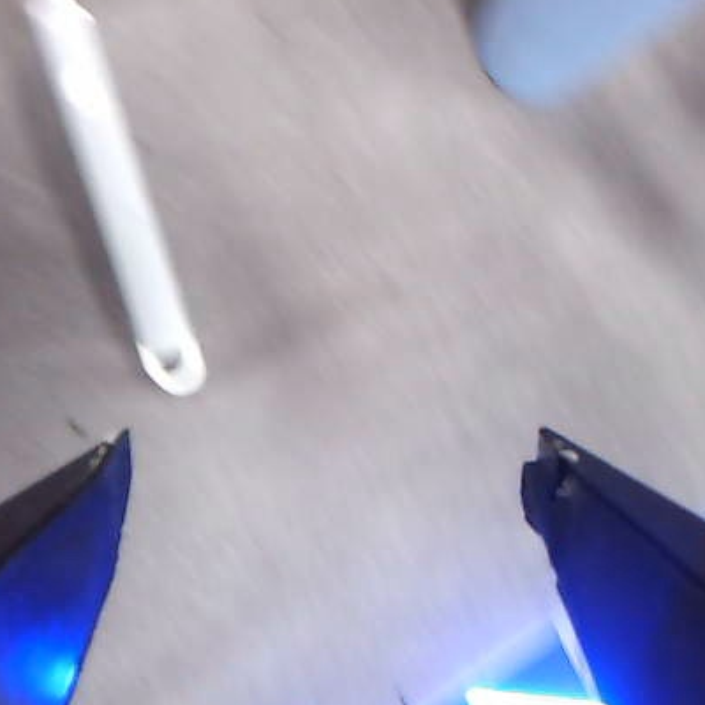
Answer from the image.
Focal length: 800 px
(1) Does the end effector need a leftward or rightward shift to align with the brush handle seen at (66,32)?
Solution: left
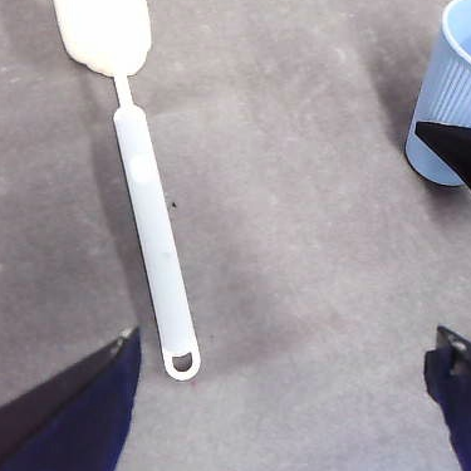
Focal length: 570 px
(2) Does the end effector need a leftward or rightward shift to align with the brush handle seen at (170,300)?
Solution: left
